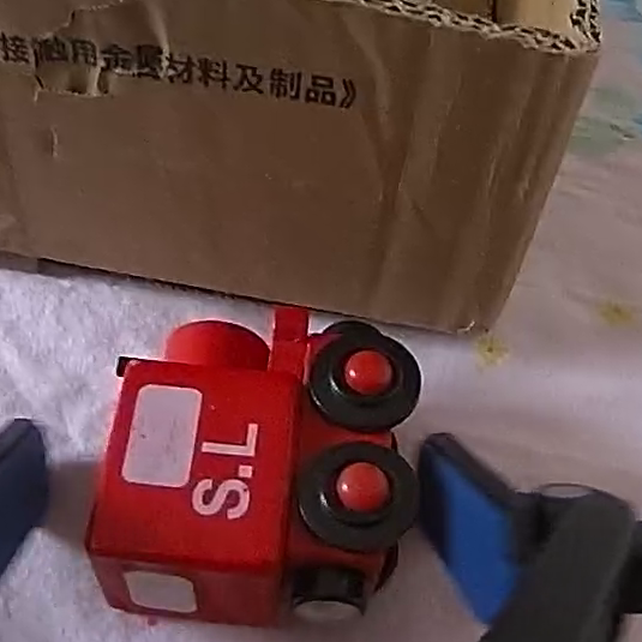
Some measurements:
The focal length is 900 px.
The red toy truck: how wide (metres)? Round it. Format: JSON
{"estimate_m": 0.05}
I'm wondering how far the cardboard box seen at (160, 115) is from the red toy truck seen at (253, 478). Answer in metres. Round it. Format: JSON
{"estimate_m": 0.06}
